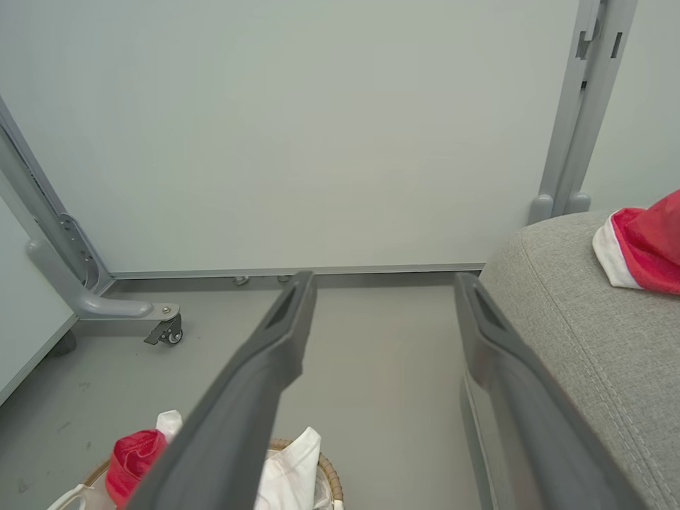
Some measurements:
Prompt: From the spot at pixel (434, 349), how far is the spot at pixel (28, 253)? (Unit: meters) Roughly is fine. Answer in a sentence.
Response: The spot at pixel (434, 349) and the spot at pixel (28, 253) are 0.75 m apart.

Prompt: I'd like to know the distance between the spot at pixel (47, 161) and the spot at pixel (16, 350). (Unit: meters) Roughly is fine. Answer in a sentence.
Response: As the crow flies, the spot at pixel (47, 161) to the spot at pixel (16, 350) is 0.35 m.

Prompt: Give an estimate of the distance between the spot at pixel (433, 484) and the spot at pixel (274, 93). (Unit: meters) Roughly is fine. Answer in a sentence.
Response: The distance of the spot at pixel (433, 484) from the spot at pixel (274, 93) is about 0.64 m.

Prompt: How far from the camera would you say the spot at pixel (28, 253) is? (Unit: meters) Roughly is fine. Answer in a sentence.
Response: Relative to the camera, the spot at pixel (28, 253) sits at a depth of 0.64 m.

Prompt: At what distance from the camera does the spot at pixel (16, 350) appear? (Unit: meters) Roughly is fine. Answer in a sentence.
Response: The spot at pixel (16, 350) appears at a camera distance of 0.62 m.

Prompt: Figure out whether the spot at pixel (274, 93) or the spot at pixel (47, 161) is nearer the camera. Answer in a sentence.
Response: Comparing the spot at pixel (47, 161) and the spot at pixel (274, 93), the smaller distance from the camera belongs to the spot at pixel (274, 93).

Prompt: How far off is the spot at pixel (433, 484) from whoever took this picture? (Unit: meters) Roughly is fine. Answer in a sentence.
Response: The distance from the camera to the spot at pixel (433, 484) is 0.47 m.

